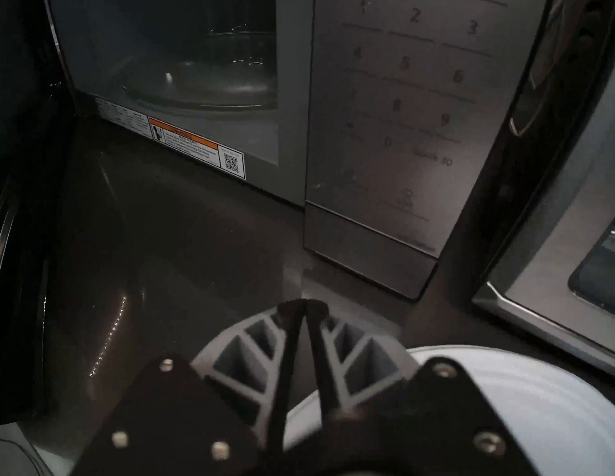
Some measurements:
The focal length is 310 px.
Say how far the plate at (537, 418) is from the spot at pixel (500, 57). 0.181 m
Distance of the spot at pixel (406, 73) from the lens? 0.112 m
Please report the distance between the lens and the plate at (537, 418). 0.146 m
From this vantage point, how far off is the spot at pixel (120, 143)? 0.340 m
Quick one: depth of the spot at pixel (86, 435)? 0.140 m
So which is further, the spot at pixel (500, 57) or the spot at pixel (164, 260)? The spot at pixel (164, 260)
Distance from camera to the spot at pixel (572, 318) minus distance to the spot at pixel (427, 76): what is it? 0.024 m
